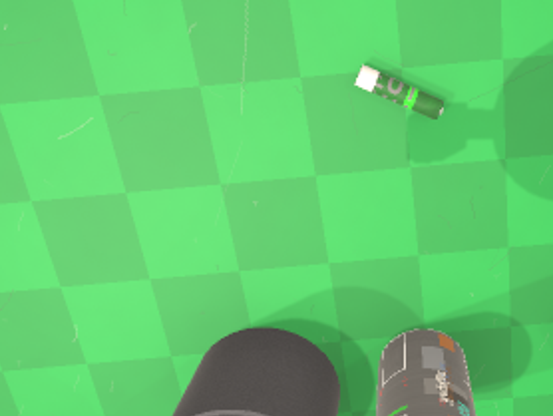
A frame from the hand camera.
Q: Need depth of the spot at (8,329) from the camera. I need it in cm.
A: Depth: 41.5 centimetres.
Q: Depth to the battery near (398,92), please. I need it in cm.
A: It's roughly 32.1 centimetres from the lens.
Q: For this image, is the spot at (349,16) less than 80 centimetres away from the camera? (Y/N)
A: Y
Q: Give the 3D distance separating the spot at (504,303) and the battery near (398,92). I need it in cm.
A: It's about 13.6 centimetres.
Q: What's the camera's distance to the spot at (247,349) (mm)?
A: The camera is 364 millimetres from the spot at (247,349).
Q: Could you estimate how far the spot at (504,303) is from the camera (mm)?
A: About 356 millimetres.
